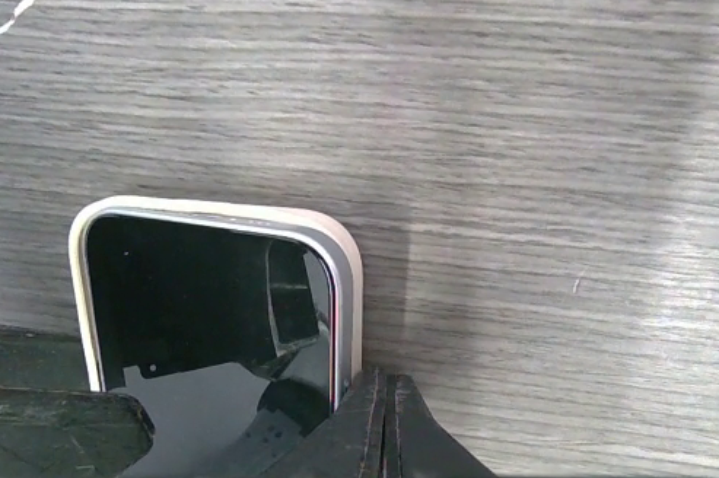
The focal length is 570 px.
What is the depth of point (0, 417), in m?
0.10
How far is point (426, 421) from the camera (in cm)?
10.7
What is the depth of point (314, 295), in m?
0.14
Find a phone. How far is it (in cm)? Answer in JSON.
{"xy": [220, 308], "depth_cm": 14.0}
